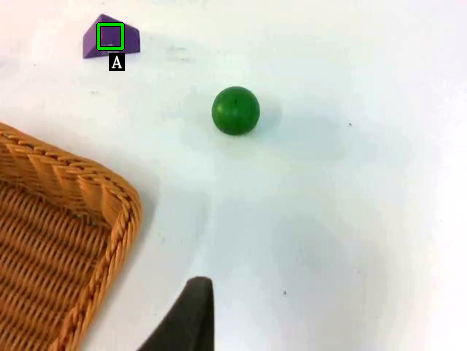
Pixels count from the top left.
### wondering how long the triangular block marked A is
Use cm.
5.8

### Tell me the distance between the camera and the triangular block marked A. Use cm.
44.2

